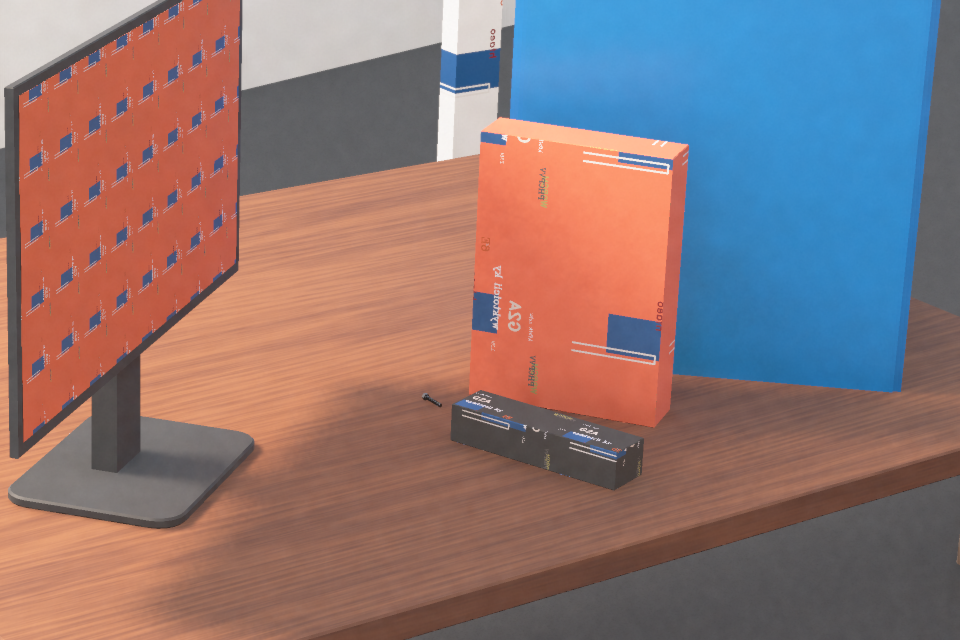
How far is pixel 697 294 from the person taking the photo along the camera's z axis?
9.362ft

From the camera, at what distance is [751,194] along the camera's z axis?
2811mm

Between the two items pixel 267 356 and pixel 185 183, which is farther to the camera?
pixel 267 356

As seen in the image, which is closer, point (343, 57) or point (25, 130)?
point (25, 130)

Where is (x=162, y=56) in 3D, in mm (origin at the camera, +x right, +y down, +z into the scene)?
(-283, -235, 2501)

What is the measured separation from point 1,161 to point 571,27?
3.07 m

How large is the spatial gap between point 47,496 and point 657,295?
618mm

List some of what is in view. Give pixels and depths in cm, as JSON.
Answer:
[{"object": "monitor", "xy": [120, 255], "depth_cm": 246.9}]

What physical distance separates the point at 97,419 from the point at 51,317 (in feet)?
0.75

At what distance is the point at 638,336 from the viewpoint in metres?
2.72

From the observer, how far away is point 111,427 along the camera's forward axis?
8.353 feet

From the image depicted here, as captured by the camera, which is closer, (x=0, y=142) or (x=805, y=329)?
(x=805, y=329)

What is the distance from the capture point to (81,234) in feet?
7.80

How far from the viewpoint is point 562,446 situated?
2617 mm

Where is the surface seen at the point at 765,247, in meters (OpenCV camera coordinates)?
(0.288, -0.073, 2.828)

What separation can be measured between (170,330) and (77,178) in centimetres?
60.3

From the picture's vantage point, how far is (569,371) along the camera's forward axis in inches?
108.61

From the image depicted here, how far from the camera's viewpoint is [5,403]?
107.55 inches
